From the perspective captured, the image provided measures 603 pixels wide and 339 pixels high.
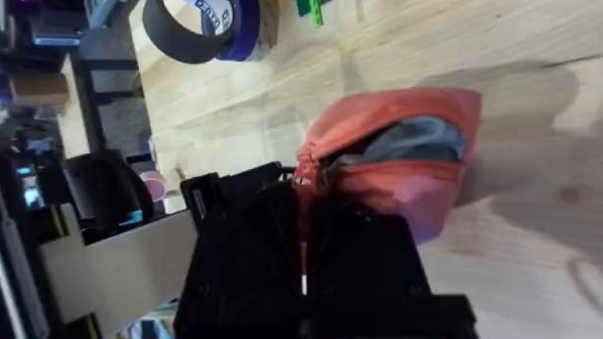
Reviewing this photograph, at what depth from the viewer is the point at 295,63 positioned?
41.4 cm

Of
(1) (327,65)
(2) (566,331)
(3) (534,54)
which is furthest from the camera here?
(1) (327,65)

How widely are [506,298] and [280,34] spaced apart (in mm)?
351

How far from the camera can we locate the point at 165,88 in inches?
29.51

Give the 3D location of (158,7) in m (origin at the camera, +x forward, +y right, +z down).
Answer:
(0.348, -0.140, -0.159)

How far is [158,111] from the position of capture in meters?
0.812

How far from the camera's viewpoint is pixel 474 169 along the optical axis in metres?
0.278

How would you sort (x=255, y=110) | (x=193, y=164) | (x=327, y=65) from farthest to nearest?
(x=193, y=164), (x=255, y=110), (x=327, y=65)

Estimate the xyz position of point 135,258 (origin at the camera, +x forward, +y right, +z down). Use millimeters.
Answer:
(226, -105, 56)

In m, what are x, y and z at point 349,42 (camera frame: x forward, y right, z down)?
(0.347, 0.047, -0.124)

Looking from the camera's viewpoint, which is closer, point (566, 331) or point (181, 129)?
point (566, 331)

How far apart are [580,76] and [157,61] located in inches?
28.83

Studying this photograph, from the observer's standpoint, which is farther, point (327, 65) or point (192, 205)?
point (327, 65)

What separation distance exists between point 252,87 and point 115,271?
330mm

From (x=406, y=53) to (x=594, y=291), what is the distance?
0.714ft

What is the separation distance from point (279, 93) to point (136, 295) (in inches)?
11.68

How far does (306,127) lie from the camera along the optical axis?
425 mm

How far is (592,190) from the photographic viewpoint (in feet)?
0.732

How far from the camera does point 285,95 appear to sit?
1.450 ft

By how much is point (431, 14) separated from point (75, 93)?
2114 millimetres

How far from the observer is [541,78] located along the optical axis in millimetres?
230

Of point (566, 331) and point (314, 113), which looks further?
point (314, 113)

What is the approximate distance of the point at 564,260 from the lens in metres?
0.244
